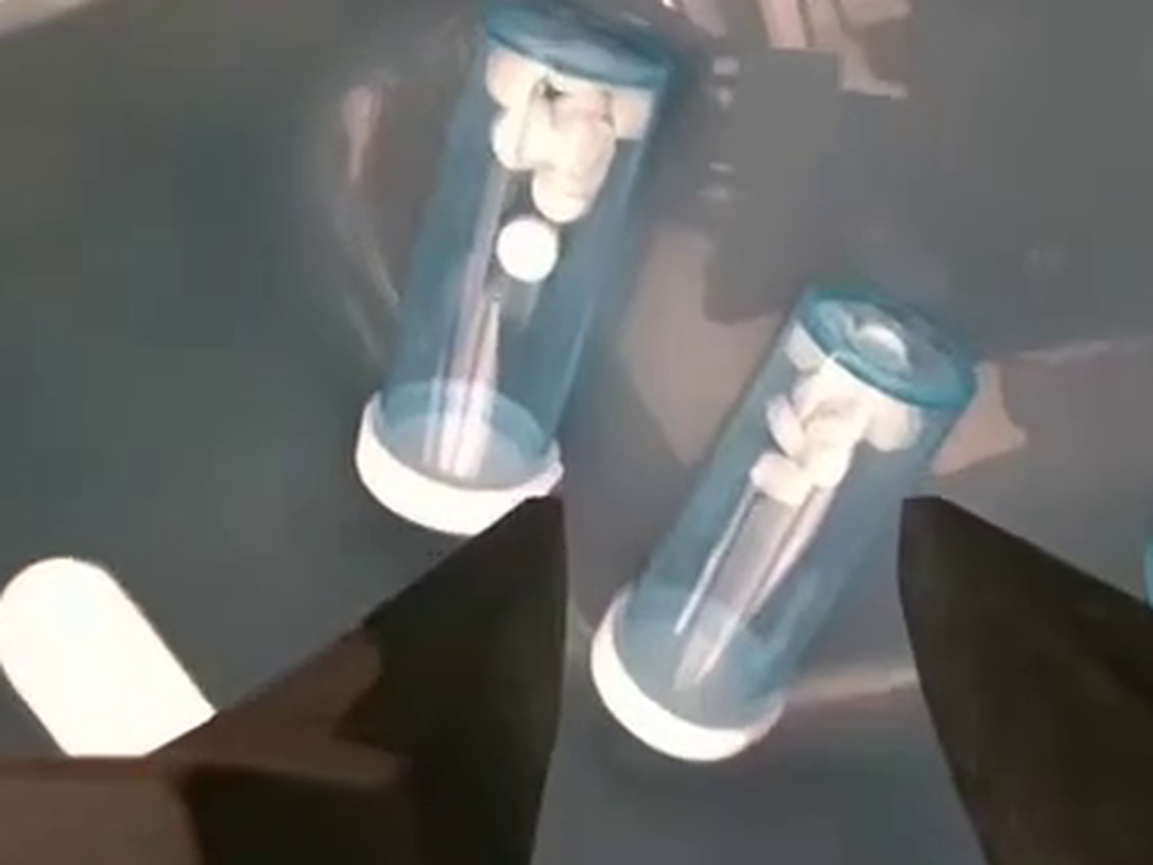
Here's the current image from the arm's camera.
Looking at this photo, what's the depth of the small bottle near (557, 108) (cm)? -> About 12.0 cm
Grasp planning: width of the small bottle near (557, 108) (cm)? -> About 2.5 cm
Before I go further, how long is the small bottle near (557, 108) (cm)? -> About 6.7 cm
